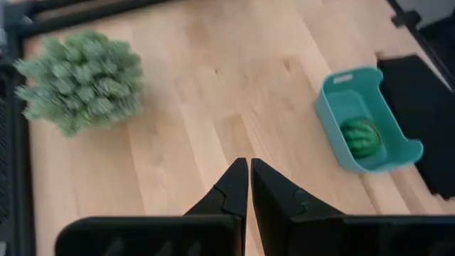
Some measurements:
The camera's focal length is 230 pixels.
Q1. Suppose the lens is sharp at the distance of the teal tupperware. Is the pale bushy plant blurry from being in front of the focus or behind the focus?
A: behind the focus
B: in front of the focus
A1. B

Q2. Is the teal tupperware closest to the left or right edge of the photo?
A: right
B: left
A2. A

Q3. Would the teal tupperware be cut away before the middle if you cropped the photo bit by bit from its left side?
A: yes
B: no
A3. B

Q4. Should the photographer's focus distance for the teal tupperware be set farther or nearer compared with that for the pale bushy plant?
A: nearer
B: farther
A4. B

